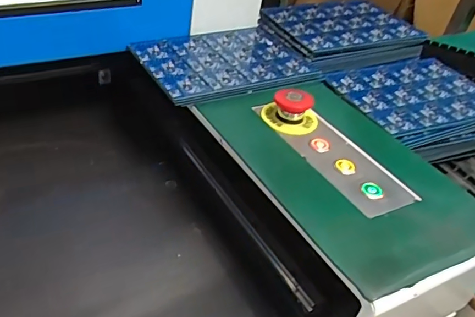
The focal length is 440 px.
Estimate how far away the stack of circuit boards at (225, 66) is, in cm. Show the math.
Opposite edges: (128, 47), (321, 75)
True size ≈ 23.5 cm
Size in pixels = √((321 − 128)² + (75 − 47)²) = 195 px
Depth = focal length × true size / size in pixels = 440 × 23.5 / 195 = 53.0 cm
